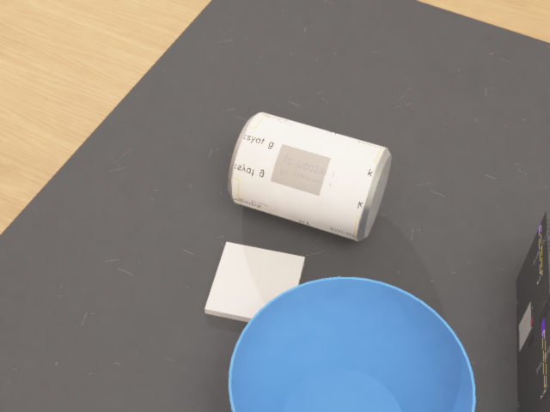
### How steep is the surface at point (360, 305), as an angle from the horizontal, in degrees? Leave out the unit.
73

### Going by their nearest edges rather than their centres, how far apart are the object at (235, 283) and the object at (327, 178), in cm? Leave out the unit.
2.4

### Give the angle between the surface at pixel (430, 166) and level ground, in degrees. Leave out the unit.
0

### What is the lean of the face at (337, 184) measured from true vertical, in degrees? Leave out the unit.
51

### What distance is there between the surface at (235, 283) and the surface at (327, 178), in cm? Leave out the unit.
10.4

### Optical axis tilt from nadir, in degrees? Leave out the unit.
38

